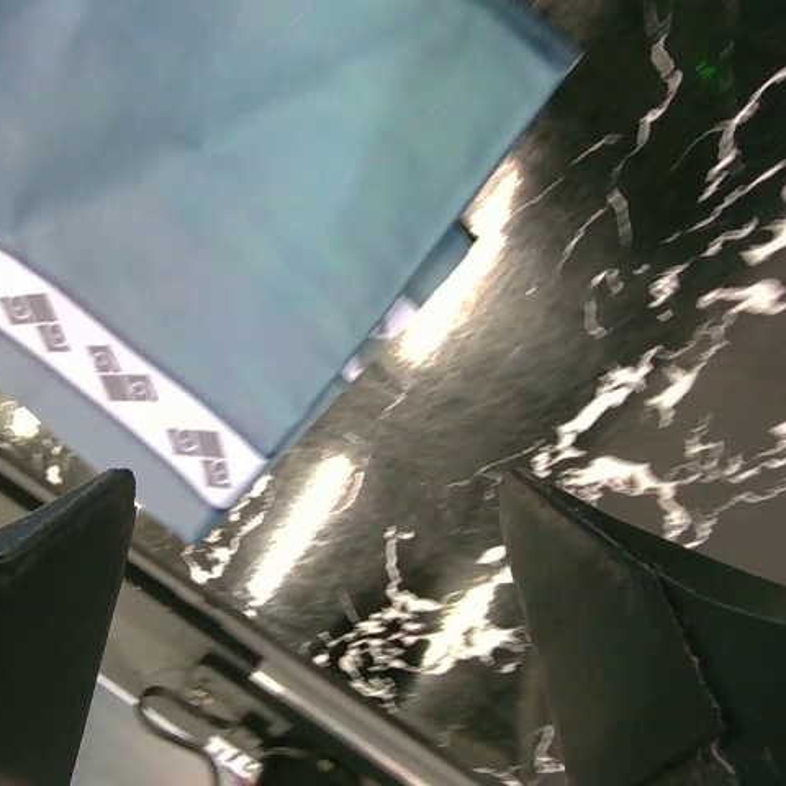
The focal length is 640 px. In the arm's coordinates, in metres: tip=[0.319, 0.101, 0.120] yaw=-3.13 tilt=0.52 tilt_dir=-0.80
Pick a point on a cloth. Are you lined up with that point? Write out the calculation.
Cloth: at (158, 212)
Where the gripper would land: (428, 317)
Offset right in the picture ≈ -0.115 m
Offset up in the picture ≈ 0.031 m
Picture right, in the arm's axes = (cos(yaw), sin(yaw)) = (cos(-3.13), sin(-3.13)) = (-1.000, -0.012)
Picture up, in the arm's axes = (-sin(yaw), cos(yaw)) = (0.012, -1.000)
Move = offset right × picture right + offset up × picture up = -0.115 × (-1.000, -0.012) + 0.031 × (0.012, -1.000) = (0.115, -0.030) m
Target = tip + move = (0.319, 0.101) + (0.115, -0.030) = (0.434, 0.071) m
Distance to move = √(0.115² + (-0.030)²) = 0.119 m
Lined up (within 0.02 m)? 0.119 ≥ 0.02, so no
